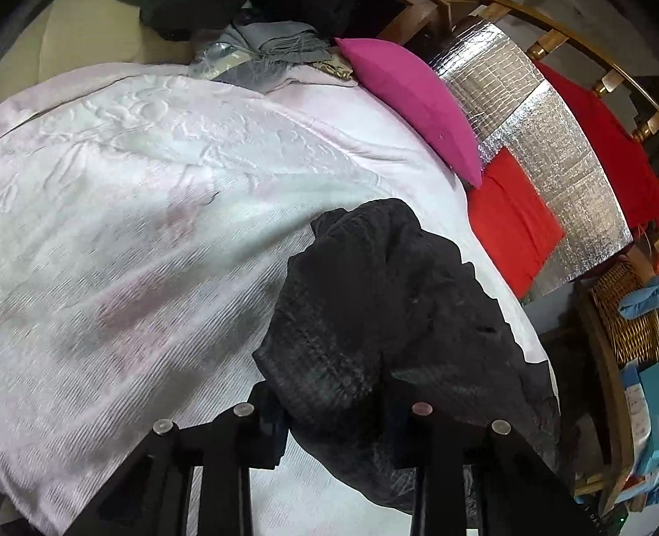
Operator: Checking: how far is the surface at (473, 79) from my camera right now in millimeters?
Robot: It's about 659 mm away.
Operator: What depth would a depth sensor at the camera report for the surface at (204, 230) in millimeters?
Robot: It's roughly 169 mm from the lens.
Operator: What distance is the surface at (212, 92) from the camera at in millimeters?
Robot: About 298 mm.
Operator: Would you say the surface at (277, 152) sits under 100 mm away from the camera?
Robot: Nope
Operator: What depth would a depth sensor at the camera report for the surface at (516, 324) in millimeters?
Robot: Maybe 513 mm.
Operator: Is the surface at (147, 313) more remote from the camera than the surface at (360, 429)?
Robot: Yep
